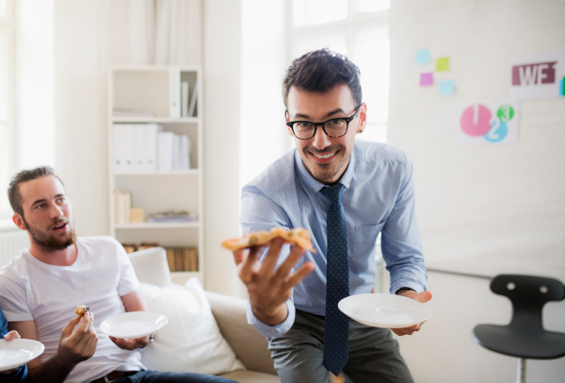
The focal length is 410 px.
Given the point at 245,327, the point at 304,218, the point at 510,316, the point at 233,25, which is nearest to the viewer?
the point at 304,218

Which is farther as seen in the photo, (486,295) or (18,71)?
(18,71)

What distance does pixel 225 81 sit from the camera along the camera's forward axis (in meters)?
3.33

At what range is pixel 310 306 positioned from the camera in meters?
1.46

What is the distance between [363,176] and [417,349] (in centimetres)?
166

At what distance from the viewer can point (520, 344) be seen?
6.45 feet

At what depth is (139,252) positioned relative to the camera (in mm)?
2203

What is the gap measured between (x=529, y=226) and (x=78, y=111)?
133 inches

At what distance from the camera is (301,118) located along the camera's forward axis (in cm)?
131

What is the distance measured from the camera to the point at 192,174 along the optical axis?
359cm

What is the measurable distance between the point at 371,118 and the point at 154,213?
1976 millimetres

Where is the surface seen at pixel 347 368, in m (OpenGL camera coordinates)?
(0.23, -0.63, -1.49)

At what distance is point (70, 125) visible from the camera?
3414 mm

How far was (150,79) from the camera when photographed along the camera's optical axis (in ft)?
11.5

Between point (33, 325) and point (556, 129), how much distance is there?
2.59m

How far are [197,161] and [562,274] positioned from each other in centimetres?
268

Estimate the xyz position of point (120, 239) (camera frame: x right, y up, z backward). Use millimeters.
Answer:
(-1390, -407, -3543)

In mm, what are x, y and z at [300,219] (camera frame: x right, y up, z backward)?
(63, -95, -1414)

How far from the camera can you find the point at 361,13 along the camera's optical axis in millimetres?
3154

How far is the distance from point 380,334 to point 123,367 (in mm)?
997

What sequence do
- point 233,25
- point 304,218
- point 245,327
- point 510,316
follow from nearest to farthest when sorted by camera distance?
point 304,218 < point 245,327 < point 510,316 < point 233,25

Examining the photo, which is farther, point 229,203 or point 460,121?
point 229,203

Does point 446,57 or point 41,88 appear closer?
point 446,57
